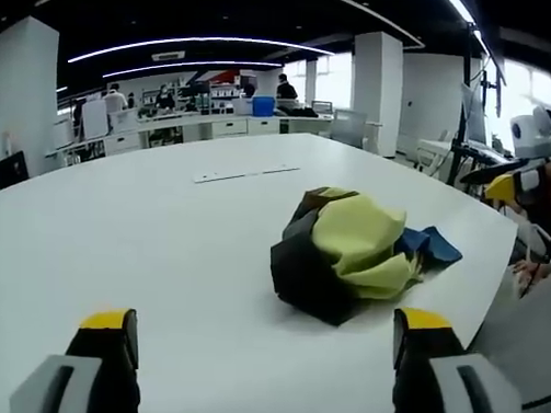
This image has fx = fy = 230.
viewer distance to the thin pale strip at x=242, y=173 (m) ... 0.594
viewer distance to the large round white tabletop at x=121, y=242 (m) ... 0.299
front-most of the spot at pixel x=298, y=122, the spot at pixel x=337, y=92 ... spot at pixel x=298, y=122
